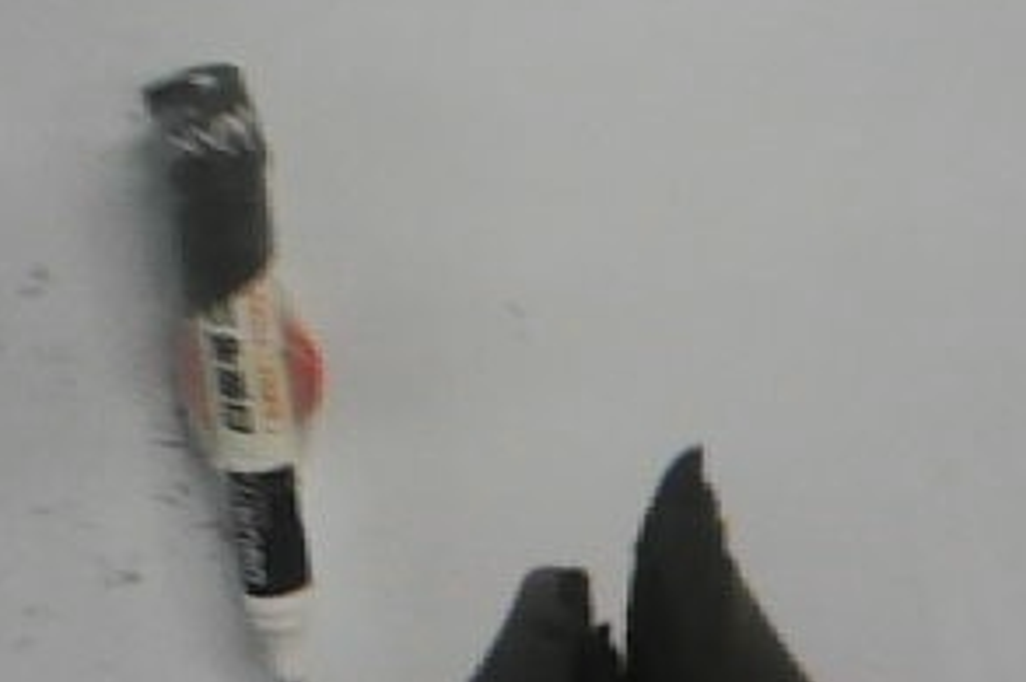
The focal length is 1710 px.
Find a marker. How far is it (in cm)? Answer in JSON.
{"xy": [243, 407], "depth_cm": 35.1}
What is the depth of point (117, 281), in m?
0.367
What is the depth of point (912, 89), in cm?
38.6
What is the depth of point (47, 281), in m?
0.364
